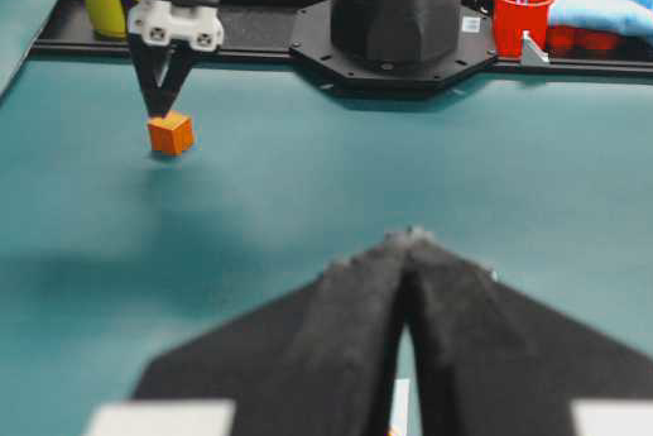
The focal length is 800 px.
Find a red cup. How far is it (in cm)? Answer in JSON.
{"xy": [521, 17], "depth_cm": 79.8}
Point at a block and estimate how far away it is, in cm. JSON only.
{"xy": [171, 134], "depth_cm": 64.5}
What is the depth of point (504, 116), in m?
0.723
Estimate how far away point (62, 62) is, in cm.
77.2
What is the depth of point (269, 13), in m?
0.890
